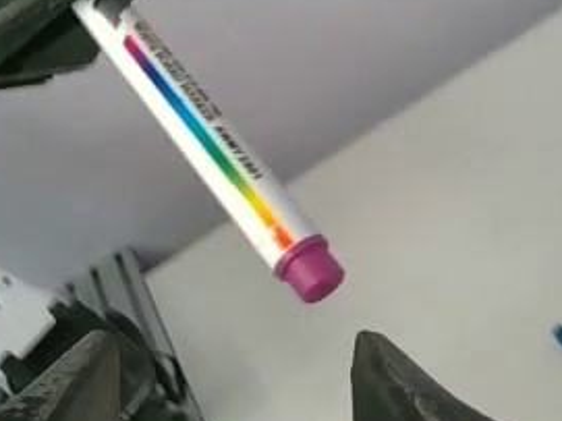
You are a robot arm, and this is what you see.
1. Is the magenta cap @ [307, 266] farther from the camera than the spot at pixel [106, 113], or is it the other way around? Reply in plain English.
The spot at pixel [106, 113] is deeper.
2. Work out how far the magenta cap @ [307, 266] is from the spot at pixel [42, 351]. Reply in plain English.
Around 0.405 m, point to point.
3. Of the spot at pixel [42, 351] and the spot at pixel [451, 90], which one is farther from the camera? Reply in plain English.
The spot at pixel [451, 90] sits farther back.
4. The spot at pixel [69, 285] and the spot at pixel [556, 258]: which one is nearer to the camera? Reply in plain English.
The spot at pixel [556, 258].
5. Say which is more distant from the camera: the spot at pixel [361, 54] or the spot at pixel [276, 413]. Reply in plain English.
The spot at pixel [361, 54] is further away.
6. How far apart are the spot at pixel [451, 90] and the spot at pixel [106, 113] in real space, point to point? Reply in plain English.
I get 0.336 m.
